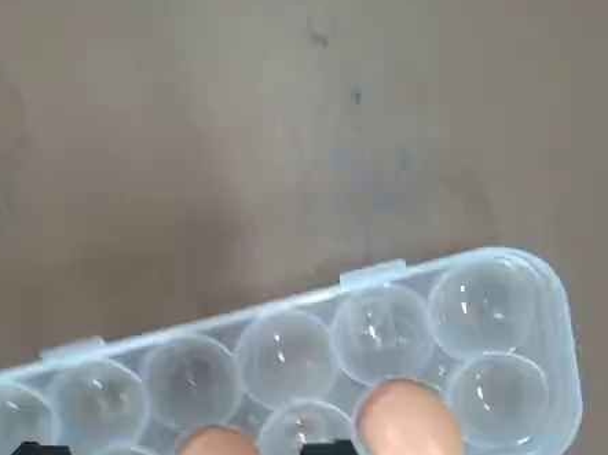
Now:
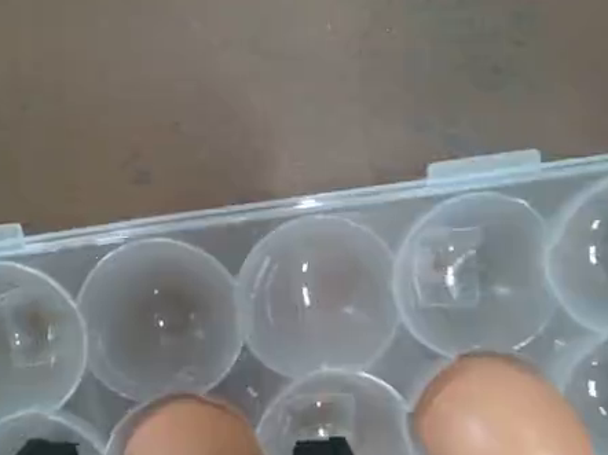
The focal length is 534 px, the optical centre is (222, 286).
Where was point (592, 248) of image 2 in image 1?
[463, 303]
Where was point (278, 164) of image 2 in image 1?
[254, 272]
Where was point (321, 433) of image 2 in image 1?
[302, 439]
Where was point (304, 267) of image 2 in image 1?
[276, 339]
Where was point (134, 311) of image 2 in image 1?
[174, 377]
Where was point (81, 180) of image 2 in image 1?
[131, 296]
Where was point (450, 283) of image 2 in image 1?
[371, 338]
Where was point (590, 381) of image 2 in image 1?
[478, 388]
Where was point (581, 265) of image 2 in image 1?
[454, 317]
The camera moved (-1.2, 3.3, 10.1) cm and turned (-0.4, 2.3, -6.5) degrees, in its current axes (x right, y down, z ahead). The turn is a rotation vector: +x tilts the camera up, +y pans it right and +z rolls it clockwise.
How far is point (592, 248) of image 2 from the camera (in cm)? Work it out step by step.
In image 1: (463, 303)
Lens distortion: small
Without the rotation = (463, 303) rotated by (0.4, -2.3, 6.5) degrees = (434, 325)
Disparity in x = 434 - 592 = -158 px
Pixels from centre = 434 - 222 = 212 px
Depth = (focal length * move right - pixels from centre * move ahead) / disparity = (534 * (-1.2) - 212 * 10.1) / (-158) = (-640.8 - 2141.2) / (-158) = -2782 / (-158) = 17.6 cm
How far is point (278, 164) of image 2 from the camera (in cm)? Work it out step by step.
In image 1: (254, 272)
Lens distortion: small
Without the rotation = (254, 272) rotated by (0.4, -2.3, 6.5) degrees = (234, 271)
Disparity in y = 271 - 164 = 107 px
Pixels from centre = 271 - 286 = -15 px
Depth = (focal length * move down - pixels from centre * move ahead) / disparity = (534 * 3.3 - (-15) * 10.1) / 107 = (1762.2 - (-151.5)) / 107 = 1913.7 / 107 = 17.9 cm
